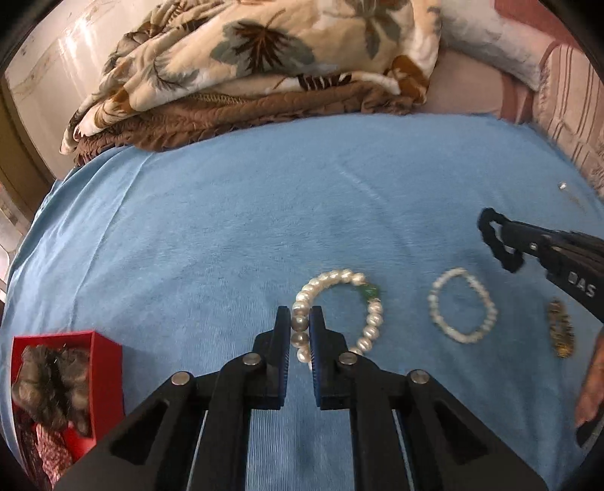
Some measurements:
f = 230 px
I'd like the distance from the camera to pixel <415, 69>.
10.6 inches
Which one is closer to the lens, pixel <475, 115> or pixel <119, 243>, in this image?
pixel <119, 243>
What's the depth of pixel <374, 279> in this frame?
6.4 inches
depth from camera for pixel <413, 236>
7.1 inches
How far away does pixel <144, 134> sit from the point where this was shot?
12.8 inches
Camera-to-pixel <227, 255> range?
7.4 inches
